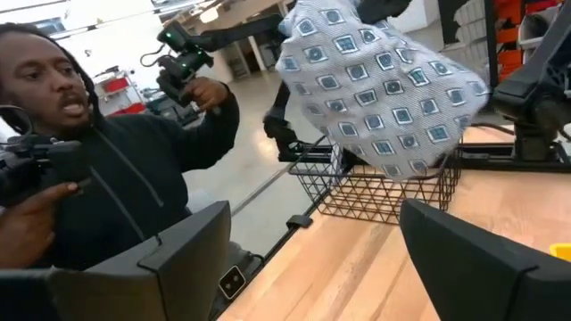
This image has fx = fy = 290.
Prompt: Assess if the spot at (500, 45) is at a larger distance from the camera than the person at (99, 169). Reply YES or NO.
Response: YES

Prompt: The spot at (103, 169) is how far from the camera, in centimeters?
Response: ~60 centimeters

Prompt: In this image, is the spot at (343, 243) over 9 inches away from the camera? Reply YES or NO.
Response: YES

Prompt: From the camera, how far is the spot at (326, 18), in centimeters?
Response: ~32 centimeters

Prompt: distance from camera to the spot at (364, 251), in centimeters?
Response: ~50 centimeters

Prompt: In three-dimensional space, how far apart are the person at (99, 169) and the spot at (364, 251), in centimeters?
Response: ~55 centimeters

